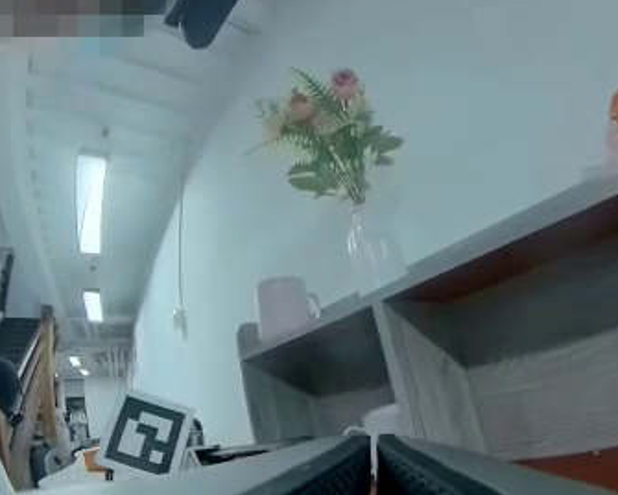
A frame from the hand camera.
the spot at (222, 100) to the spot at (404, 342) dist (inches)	63.2
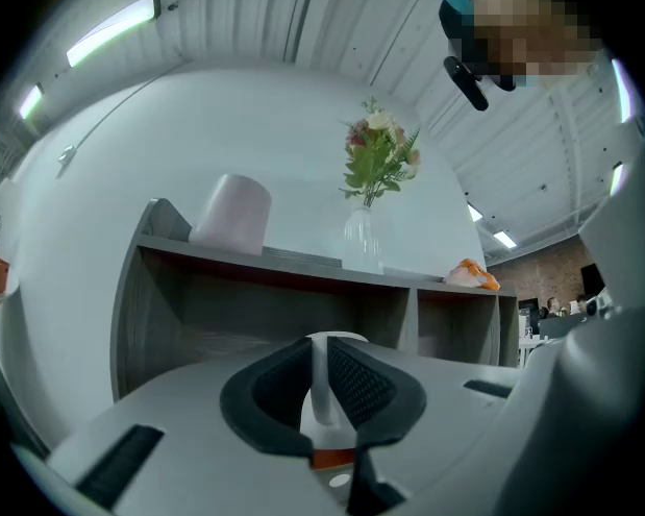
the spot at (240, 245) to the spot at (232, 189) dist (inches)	2.6
